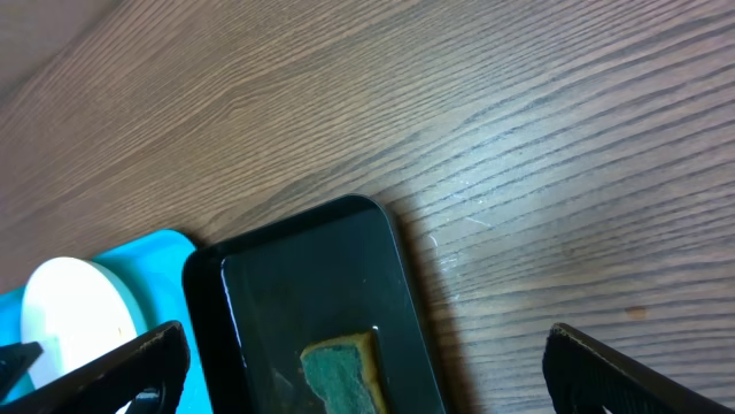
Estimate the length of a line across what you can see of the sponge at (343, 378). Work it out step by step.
Real size ≈ 5.0 cm
Edges: (308, 385), (377, 372)
Apparent size = sqrt((377 - 308)^2 + (385 - 372)^2) = 70 px
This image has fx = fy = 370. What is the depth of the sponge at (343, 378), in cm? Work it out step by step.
Distance from the camera = focal length * real size / apparent size = 370 * 5.0 / 70 = 26.4 cm
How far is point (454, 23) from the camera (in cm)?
25.7
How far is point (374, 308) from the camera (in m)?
0.276
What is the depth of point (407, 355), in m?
0.266
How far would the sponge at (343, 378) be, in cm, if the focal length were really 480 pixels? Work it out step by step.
Distance from the camera = focal length * real size / apparent size = 480 * 5.0 / 70 = 34.3 cm
